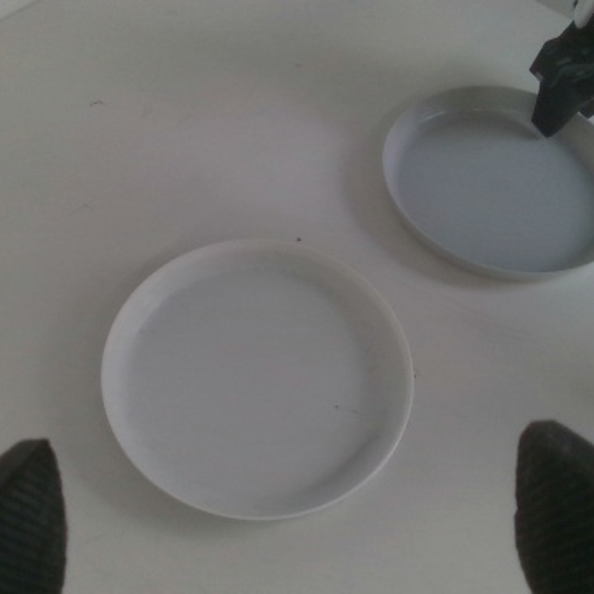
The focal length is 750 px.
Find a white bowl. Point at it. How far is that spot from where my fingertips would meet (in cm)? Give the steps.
Where the fingertips would meet: at (295, 492), depth ≈ 11.9 cm
White bowl: at (258, 378), depth ≈ 47.8 cm
Forward = object depth - fingertip depth = 47.8 - 11.9 = 35.9 cm
Right of the fingertips ≈ -1.2 cm
Down from the fingertips ≈ 2.1 cm
Distance = sqrt(forward^2 + right^2 + down^2) = sqrt(35.9^2 + (-1.2)^2 + 2.1^2) = 36.0 cm
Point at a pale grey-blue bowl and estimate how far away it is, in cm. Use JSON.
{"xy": [507, 182], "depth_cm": 59.5}
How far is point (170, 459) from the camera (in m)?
0.43
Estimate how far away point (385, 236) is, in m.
0.56
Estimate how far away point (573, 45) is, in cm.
53.1
